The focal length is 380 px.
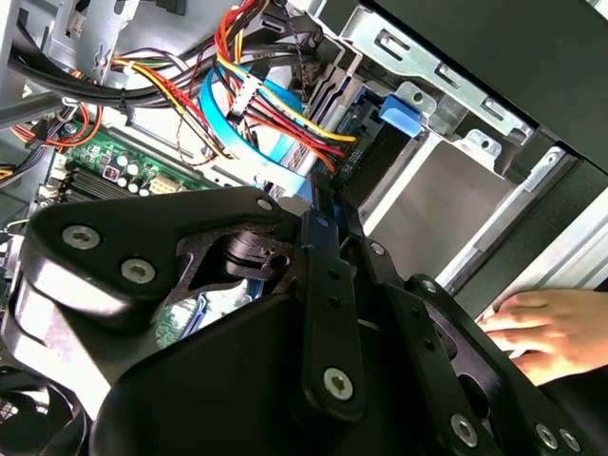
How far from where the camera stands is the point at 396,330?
88mm

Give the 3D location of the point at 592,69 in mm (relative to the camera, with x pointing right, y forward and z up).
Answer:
(100, 129, 54)

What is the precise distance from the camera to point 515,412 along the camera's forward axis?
83 mm

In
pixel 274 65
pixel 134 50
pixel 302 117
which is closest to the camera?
pixel 302 117

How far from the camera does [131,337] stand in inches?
2.77

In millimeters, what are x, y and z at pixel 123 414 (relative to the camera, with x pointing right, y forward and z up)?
(-26, 53, -27)

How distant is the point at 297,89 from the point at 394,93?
0.12 m

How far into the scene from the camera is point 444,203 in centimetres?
23.5

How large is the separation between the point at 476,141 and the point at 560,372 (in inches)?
13.46

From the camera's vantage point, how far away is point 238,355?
0.07 meters

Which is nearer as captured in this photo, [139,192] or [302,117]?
[302,117]

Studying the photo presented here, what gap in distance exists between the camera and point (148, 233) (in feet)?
0.26

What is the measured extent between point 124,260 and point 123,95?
0.670ft

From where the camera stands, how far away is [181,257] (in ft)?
0.29

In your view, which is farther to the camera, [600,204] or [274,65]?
[600,204]

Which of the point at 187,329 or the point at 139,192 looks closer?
the point at 139,192

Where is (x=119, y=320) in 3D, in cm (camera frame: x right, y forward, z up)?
(-3.3, 6.8, -1.7)

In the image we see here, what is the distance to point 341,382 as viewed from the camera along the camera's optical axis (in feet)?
0.22

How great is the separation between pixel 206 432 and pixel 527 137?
0.15m

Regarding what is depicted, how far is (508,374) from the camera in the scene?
0.09 meters

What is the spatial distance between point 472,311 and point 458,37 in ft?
0.39

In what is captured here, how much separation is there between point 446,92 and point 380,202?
0.05 metres

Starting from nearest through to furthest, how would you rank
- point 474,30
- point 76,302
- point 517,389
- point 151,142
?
1. point 76,302
2. point 517,389
3. point 474,30
4. point 151,142
